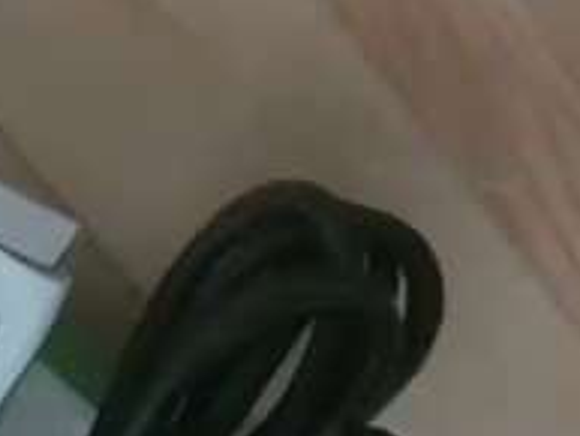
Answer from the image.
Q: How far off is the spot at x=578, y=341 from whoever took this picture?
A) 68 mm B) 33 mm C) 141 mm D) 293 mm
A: C) 141 mm
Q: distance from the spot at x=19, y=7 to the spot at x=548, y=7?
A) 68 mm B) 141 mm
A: A) 68 mm
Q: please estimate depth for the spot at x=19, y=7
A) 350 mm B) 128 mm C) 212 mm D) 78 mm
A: B) 128 mm
